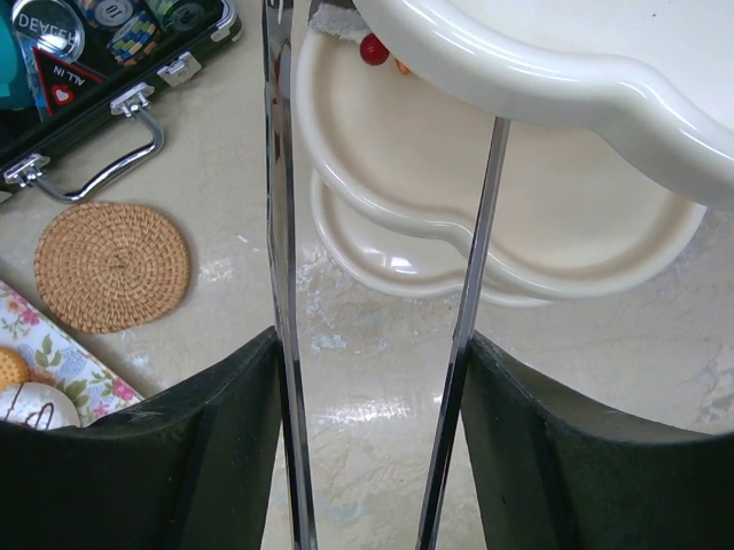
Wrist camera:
1. If you cut the photo in half but wanted to keep the biscuit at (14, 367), which half would you keep, right or left?
left
2. If this photo were rotated 90 degrees clockwise, would the biscuit end up nearer the bottom or top?
top
